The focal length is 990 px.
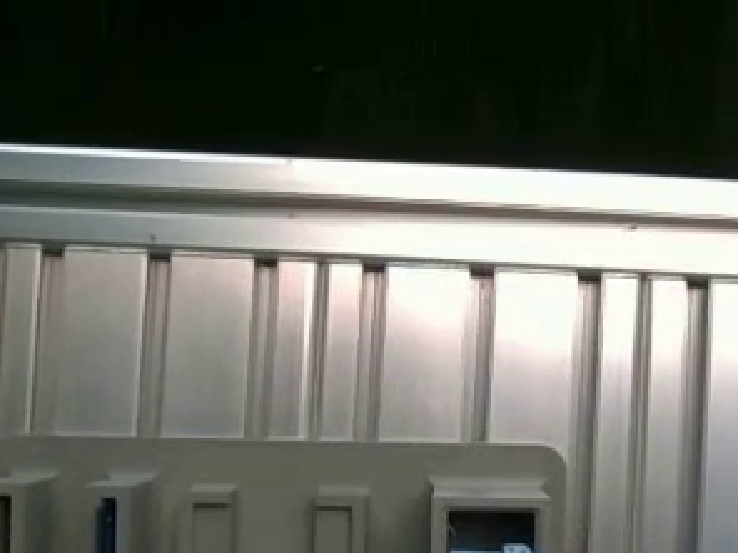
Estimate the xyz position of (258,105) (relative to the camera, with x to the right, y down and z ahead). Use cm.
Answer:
(-12.6, -19.5, 117.0)

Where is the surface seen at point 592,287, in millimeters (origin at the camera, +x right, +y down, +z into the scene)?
(82, 4, 358)

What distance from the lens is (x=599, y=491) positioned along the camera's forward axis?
348mm

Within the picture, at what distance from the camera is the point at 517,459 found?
343mm

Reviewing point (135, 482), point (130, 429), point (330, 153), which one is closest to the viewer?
point (135, 482)

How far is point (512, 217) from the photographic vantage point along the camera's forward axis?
35.9 centimetres

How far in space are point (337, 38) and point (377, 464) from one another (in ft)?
2.924

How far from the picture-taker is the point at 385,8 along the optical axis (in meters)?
1.167

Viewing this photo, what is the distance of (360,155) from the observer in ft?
3.790

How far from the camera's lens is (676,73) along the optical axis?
1.123 metres

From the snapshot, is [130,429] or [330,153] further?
[330,153]

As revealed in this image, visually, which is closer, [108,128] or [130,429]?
[130,429]

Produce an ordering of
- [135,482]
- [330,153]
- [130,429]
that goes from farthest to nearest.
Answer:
[330,153] > [130,429] > [135,482]

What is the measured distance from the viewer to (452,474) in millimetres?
343

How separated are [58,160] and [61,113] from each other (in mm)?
868

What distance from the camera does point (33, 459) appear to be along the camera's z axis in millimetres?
358

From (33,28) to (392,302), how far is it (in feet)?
3.222

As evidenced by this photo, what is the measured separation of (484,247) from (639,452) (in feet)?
0.306

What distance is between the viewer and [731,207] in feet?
1.153

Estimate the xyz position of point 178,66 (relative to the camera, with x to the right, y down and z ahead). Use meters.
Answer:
(-0.218, -0.242, 1.185)

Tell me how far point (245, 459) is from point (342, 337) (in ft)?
0.182

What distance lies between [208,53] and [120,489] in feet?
3.003

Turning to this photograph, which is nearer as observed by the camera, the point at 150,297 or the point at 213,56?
the point at 150,297
